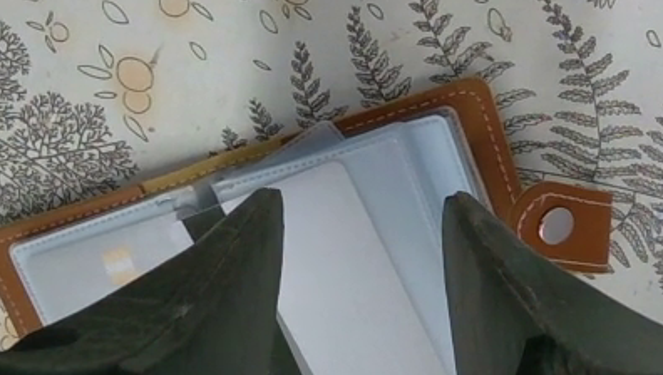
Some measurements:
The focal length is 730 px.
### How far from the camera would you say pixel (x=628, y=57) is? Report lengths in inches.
About 7.1 in.

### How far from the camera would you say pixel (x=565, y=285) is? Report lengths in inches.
About 3.7 in.

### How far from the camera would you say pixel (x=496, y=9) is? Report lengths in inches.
About 7.2 in.

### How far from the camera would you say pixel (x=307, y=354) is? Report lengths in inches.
About 8.2 in.

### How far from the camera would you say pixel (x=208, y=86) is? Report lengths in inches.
About 8.0 in.

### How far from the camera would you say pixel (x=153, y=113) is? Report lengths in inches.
About 8.2 in.

